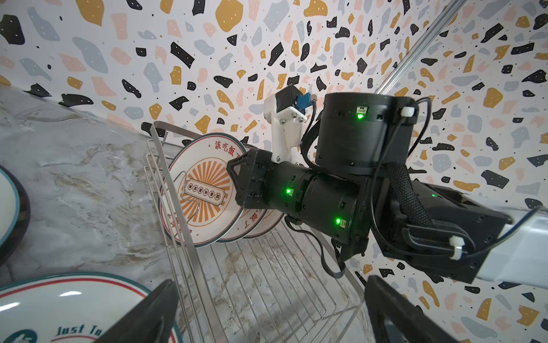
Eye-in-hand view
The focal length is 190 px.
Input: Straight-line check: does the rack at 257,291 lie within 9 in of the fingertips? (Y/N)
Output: N
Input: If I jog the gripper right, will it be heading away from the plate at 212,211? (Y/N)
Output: Y
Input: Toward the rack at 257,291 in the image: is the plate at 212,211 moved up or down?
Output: down
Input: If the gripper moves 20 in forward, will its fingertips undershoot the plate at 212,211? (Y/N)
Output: N
